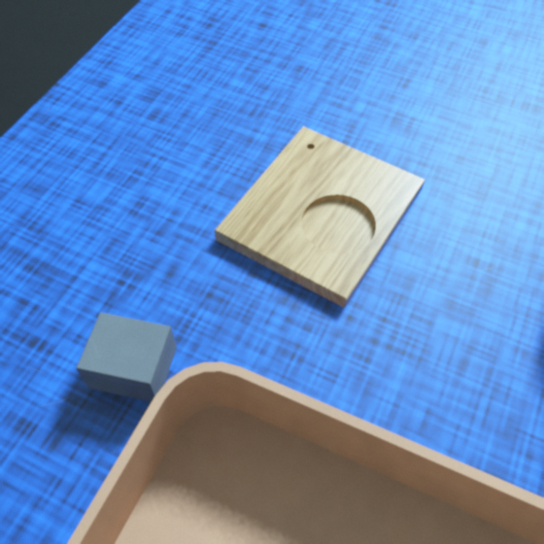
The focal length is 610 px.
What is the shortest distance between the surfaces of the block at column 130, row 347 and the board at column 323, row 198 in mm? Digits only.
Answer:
63
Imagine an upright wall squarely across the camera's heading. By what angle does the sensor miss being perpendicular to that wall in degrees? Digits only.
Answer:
33
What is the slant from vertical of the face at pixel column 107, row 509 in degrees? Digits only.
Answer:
0
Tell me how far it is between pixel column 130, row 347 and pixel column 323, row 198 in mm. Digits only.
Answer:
136
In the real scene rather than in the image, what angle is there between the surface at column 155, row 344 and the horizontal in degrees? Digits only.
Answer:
0
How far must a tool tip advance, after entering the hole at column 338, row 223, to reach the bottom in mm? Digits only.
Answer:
4
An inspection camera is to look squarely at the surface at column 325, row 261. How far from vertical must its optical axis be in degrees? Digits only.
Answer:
0
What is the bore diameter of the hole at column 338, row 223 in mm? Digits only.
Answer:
40
